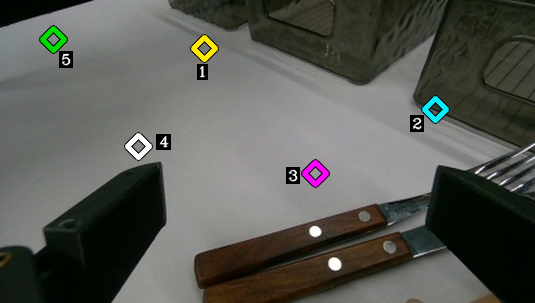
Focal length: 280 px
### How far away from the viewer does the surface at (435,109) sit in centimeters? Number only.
19.4

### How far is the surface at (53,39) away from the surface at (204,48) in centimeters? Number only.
23.1

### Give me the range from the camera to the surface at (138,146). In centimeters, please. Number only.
20.5

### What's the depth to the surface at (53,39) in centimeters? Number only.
36.6

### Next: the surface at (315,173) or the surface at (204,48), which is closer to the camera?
surface at (315,173)

